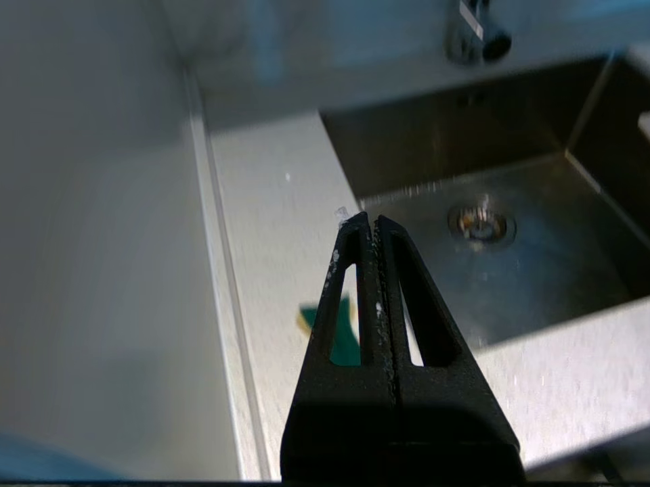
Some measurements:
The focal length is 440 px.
distance from the surface at (487, 316) to the surface at (582, 40) is roughly 49 centimetres
From where the picture was taken, the surface at (249, 121) is about 62 centimetres away.
The depth of the surface at (517, 154) is 80 centimetres.
A straight line from the surface at (313, 68) to the surface at (517, 154) would be 40 centimetres long.
Looking at the surface at (214, 37) and the surface at (636, 396), the one further back is the surface at (214, 37).
In this image, the depth of the surface at (313, 68) is roughly 68 centimetres.
